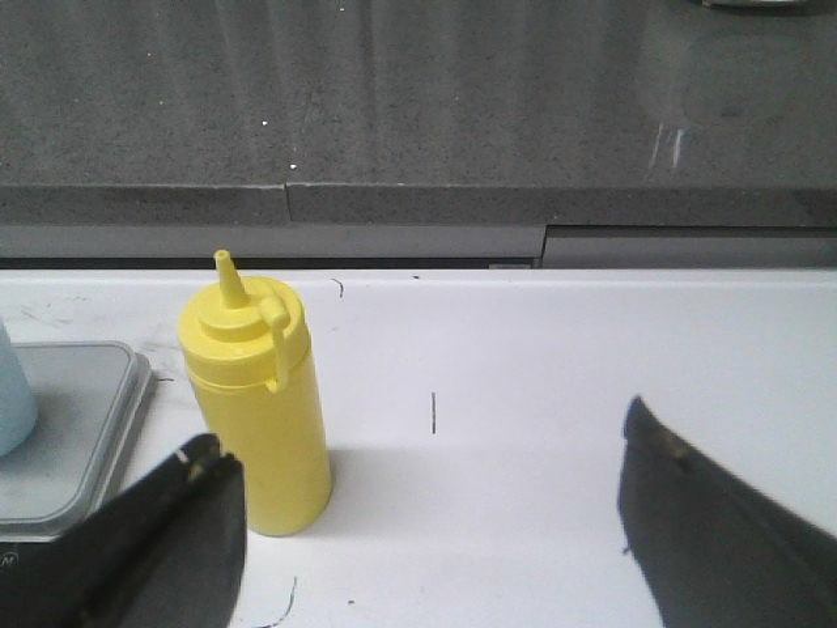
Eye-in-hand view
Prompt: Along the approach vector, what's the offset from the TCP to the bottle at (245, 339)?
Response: 17 cm

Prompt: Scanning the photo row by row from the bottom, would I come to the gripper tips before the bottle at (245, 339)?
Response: Yes

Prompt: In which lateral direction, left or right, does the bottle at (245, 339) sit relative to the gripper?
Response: Left

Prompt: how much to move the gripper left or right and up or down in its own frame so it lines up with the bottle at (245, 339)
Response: Left 8 cm / down 5 cm

